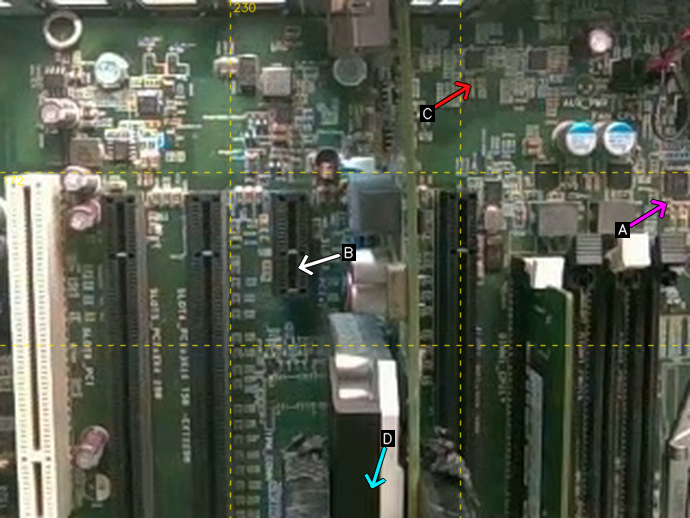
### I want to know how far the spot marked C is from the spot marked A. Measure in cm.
5.9 cm

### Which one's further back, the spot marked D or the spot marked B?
the spot marked B

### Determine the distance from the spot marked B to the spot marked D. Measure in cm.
8.4 cm

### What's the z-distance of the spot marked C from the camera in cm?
21.2 cm

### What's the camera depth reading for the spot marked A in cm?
21.9 cm

